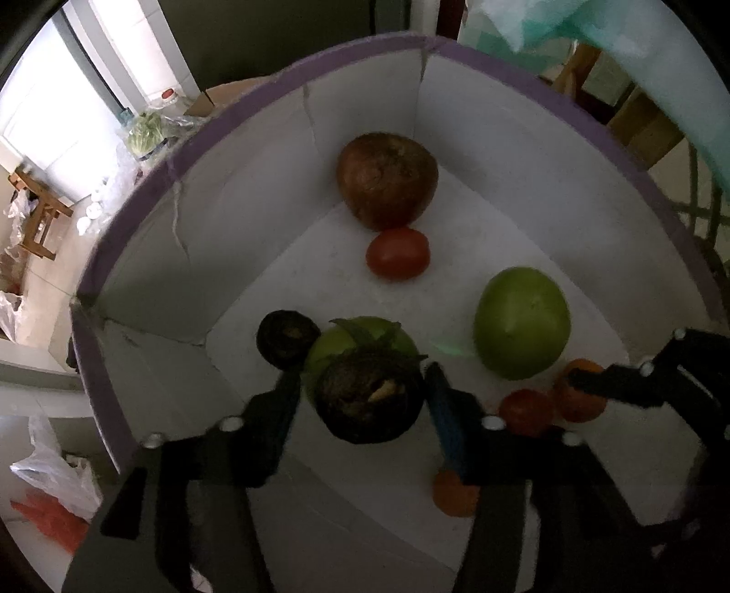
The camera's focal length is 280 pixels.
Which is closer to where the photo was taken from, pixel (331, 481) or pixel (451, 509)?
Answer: pixel (451, 509)
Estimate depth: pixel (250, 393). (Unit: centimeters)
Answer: 18.6 cm
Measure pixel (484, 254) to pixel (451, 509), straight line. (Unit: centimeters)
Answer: 18.5 cm
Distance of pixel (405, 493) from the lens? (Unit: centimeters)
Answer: 16.2 cm
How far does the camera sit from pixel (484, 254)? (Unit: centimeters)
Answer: 20.2 cm
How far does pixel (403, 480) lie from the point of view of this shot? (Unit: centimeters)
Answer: 16.5 cm
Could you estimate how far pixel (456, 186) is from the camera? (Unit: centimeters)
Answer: 21.8 cm
